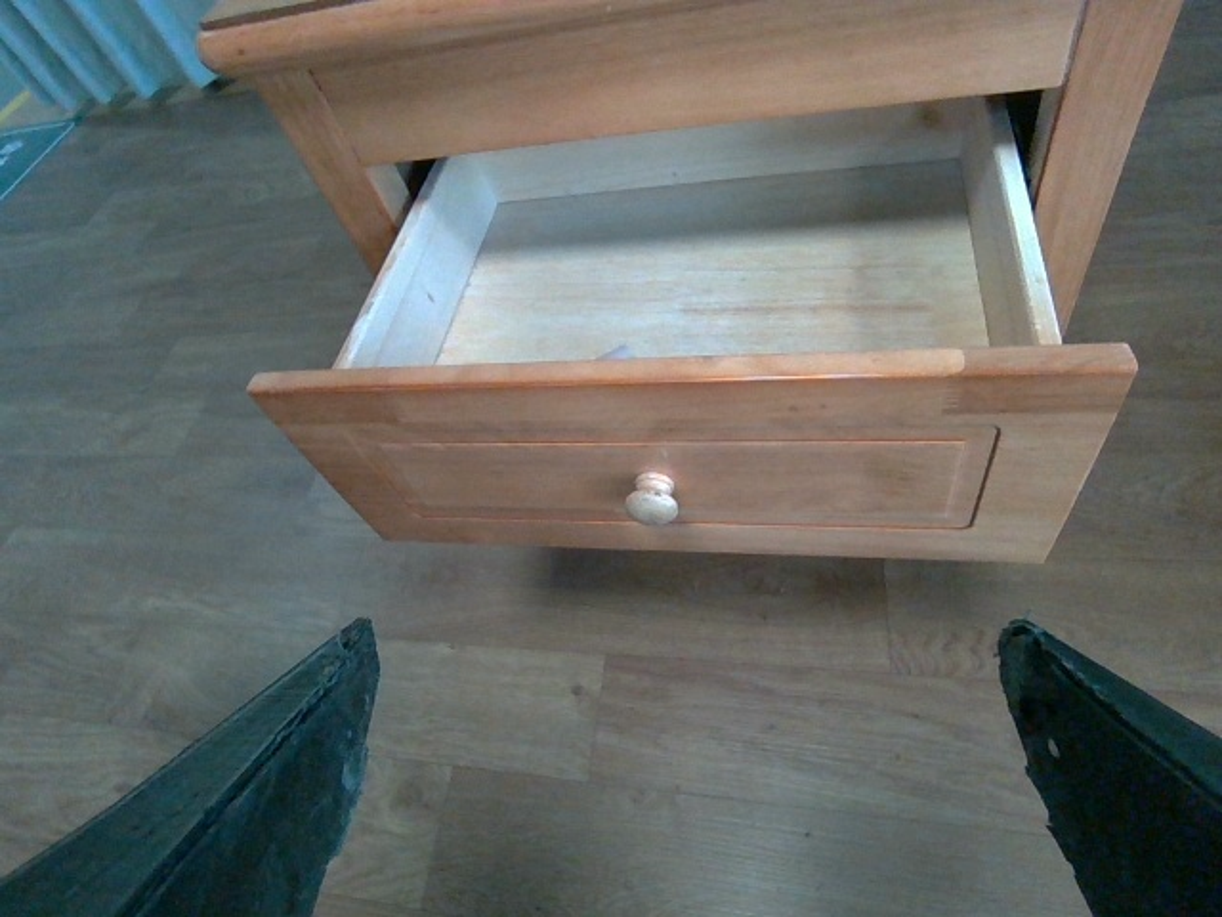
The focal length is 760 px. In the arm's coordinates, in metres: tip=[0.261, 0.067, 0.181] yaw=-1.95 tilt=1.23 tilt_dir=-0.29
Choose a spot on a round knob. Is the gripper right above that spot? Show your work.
Round knob: pixel (655, 501)
Spot straight below the gripper: below the image
Offset right in the image ≈ -0.033 m
Offset up in the image ≈ 0.162 m
Image right, in the arm's axes = (cos(yaw), sin(yaw)) = (cos(-1.95), sin(-1.95)) = (-0.370, -0.929)
Image up, in the arm's axes = (-sin(yaw), cos(yaw)) = (0.929, -0.370)
Move = offset right × image right + offset up × image up = -0.033 × (-0.370, -0.929) + 0.162 × (0.929, -0.370) = (0.163, -0.029) m
Goal = tip + move = (0.261, 0.067) + (0.163, -0.029) = (0.424, 0.038) m
Distance to move = √(0.163² + (-0.029)²) = 0.166 m
Lined up (within 0.02 m)? 0.166 ≥ 0.02, so no
